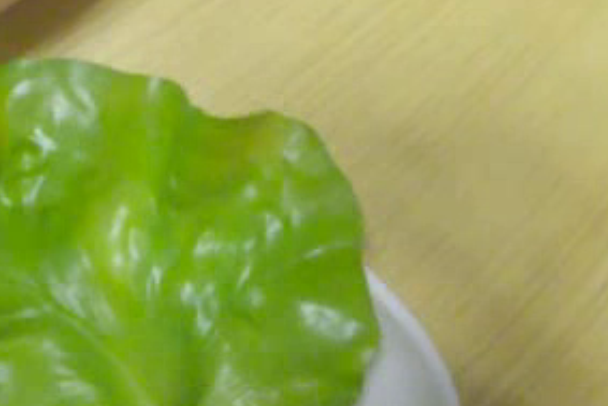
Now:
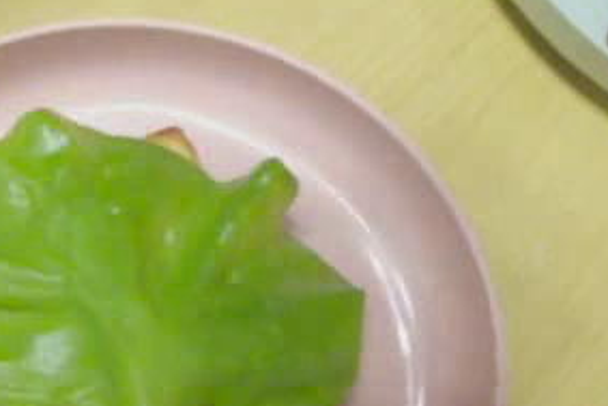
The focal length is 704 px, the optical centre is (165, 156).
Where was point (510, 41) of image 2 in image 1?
out of view
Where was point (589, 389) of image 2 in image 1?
out of view
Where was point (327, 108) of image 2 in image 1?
out of view
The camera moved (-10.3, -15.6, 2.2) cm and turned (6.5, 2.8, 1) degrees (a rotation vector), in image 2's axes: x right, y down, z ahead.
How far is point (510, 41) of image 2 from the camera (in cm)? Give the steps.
Same point in image 1: out of view, so can't triangulate
Estimated depth ≈ 26.1 cm
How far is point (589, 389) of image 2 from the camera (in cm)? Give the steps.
Same point in image 1: out of view, so can't triangulate
Estimated depth ≈ 19.7 cm
